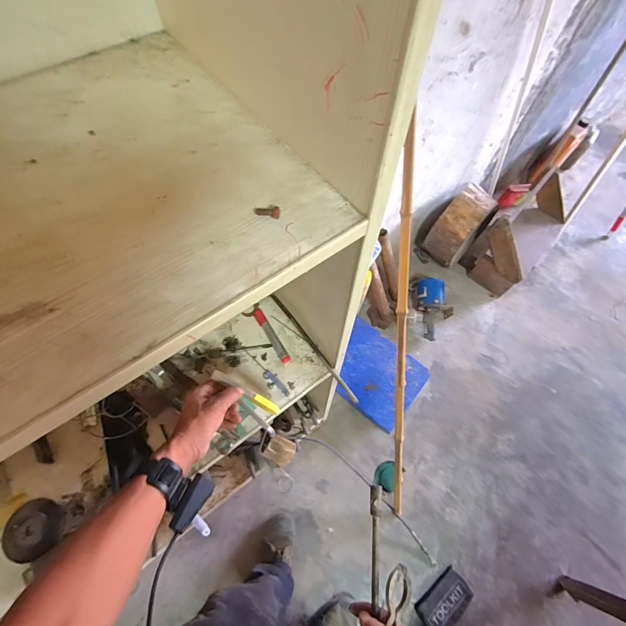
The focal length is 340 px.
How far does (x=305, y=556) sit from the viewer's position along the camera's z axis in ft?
3.96

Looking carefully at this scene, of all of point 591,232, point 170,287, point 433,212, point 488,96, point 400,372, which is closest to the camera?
point 170,287

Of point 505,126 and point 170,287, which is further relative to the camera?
point 505,126

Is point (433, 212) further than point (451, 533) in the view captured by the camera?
Yes

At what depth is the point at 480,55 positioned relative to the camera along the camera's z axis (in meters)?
0.96

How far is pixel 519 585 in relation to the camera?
48.63 inches

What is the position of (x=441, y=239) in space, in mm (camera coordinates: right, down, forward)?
(600, -344, 1565)

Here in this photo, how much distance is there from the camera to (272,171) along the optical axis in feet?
1.04

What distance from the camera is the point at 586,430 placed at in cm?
153.8

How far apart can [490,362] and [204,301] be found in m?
1.67

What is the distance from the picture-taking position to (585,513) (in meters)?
1.39

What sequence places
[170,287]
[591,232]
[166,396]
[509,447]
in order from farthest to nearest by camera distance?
1. [591,232]
2. [509,447]
3. [166,396]
4. [170,287]

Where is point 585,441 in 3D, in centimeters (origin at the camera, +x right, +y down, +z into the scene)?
(123.0, 58.1, 151.6)

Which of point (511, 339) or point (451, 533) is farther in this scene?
point (511, 339)

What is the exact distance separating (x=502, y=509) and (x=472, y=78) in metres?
1.56

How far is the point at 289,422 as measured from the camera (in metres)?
1.22

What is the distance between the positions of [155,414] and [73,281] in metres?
0.44

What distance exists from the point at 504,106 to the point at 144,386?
1600 millimetres

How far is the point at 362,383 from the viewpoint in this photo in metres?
1.37

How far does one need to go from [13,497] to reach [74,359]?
59.0 centimetres

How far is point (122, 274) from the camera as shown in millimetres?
266

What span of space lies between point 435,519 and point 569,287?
4.721 ft

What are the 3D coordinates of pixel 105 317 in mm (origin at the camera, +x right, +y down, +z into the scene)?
(-152, 4, 246)
